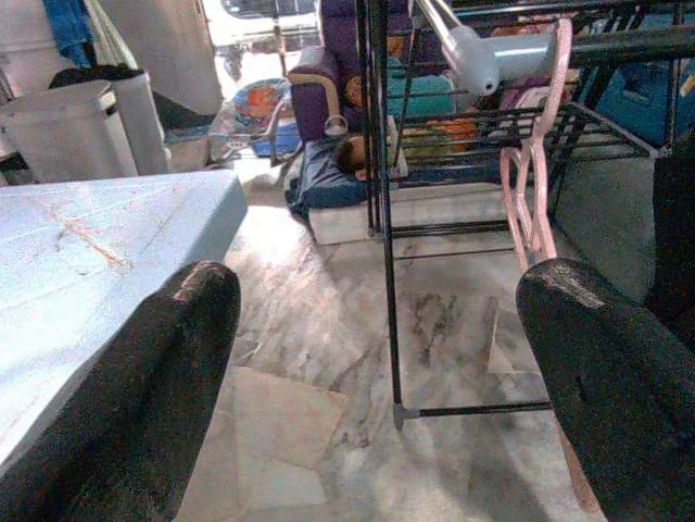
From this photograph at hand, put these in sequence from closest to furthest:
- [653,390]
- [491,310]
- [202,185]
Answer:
[653,390], [202,185], [491,310]

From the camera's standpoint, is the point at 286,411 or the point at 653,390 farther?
the point at 286,411

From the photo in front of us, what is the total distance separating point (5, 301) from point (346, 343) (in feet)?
3.222

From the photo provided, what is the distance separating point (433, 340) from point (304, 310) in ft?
1.303

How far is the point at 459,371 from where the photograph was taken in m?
1.106

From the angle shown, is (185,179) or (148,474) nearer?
(148,474)

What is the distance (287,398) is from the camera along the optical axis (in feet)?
3.522

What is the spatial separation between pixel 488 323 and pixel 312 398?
52.8 cm

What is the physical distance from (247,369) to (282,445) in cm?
25.9

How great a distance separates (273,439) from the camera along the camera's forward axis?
98.1 centimetres

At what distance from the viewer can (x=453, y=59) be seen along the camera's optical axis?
0.293 meters

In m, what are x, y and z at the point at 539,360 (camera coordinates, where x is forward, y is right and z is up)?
(0.093, 0.039, -0.021)

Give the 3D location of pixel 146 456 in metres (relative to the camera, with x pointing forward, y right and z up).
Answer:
(0.063, -0.030, -0.028)

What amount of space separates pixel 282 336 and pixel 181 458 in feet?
3.959

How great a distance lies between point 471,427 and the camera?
97.0 centimetres

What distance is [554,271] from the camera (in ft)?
0.308

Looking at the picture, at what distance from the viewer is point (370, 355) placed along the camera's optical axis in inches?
46.19

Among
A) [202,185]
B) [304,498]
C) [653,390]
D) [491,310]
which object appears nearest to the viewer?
[653,390]

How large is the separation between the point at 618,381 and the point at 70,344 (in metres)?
0.259

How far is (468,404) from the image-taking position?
40.32 inches

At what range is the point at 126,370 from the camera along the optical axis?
63 millimetres

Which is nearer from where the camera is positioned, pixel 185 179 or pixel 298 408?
pixel 185 179

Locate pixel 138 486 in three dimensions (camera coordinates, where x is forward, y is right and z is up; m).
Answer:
(0.062, -0.030, -0.032)
